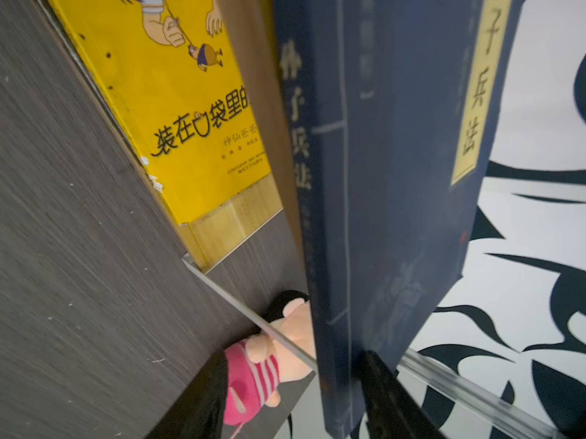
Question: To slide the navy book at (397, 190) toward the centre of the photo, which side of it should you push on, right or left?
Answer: right

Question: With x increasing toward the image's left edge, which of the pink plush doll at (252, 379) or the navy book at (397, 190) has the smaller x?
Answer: the navy book

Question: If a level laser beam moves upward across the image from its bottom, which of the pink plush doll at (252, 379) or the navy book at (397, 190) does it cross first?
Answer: the pink plush doll

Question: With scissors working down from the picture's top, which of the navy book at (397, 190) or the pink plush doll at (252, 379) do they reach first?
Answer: the navy book

